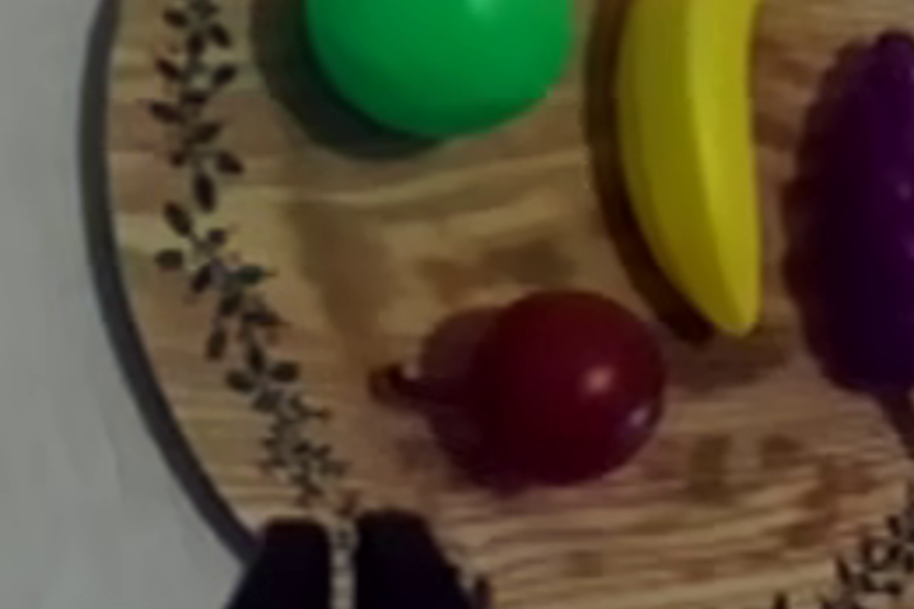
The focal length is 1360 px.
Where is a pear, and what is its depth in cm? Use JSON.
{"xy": [439, 5], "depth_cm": 33.2}
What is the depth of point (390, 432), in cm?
36.0
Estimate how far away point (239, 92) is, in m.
0.362
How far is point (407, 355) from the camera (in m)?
0.371
